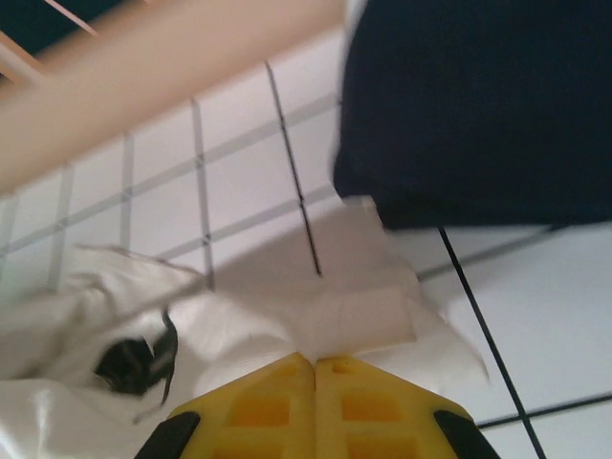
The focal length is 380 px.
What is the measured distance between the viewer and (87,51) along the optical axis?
1.307 feet

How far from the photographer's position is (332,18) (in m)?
0.411

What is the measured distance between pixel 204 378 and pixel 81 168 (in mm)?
351

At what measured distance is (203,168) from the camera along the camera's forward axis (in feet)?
1.321

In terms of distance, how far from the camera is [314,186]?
13.41 inches

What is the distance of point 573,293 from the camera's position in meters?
0.234

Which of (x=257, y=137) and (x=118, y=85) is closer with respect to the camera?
(x=257, y=137)

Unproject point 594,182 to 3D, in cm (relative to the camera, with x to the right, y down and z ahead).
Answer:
(13.5, -2.4, 17.5)

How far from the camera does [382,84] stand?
22.5 centimetres

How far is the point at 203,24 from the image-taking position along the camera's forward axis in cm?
39.5

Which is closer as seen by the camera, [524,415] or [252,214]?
[524,415]

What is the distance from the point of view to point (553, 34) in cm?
19.6

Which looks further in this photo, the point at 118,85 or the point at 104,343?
the point at 118,85

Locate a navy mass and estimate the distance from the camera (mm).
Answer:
(478,104), 198 mm

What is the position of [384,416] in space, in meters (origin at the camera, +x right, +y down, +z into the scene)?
(0.015, 0.034, 0.070)

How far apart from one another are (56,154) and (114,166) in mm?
103

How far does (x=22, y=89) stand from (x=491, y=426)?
1.794 feet

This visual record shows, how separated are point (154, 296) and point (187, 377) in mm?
92
